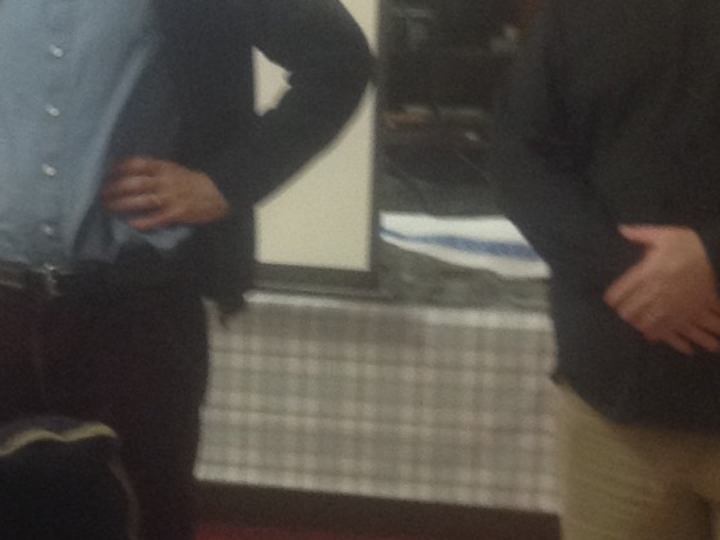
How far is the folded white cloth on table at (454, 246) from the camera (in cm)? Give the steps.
Edges: (379, 226), (547, 265)
Physical size ≈ 36.1 cm
Size in pixels = sqrt((547 - 379)^2 + (265 - 226)^2) = 172 px
Focal length ≈ 2210 px
Depth = focal length * physical size / size in pixels = 2210 * 36.1 / 172 = 463.8 cm
